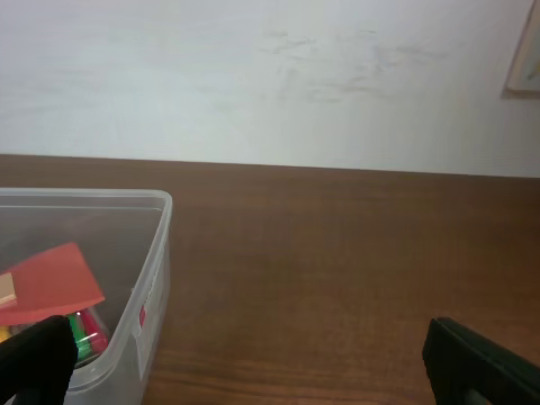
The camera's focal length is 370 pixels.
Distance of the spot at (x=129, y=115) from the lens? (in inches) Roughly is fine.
23 inches
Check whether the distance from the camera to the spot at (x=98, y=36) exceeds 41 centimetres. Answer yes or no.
yes
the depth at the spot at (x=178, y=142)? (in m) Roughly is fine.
0.60 metres
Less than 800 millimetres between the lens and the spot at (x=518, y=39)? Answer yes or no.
yes
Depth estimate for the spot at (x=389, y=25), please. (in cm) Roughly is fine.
51 centimetres
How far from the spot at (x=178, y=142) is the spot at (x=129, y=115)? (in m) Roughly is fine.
0.09 metres
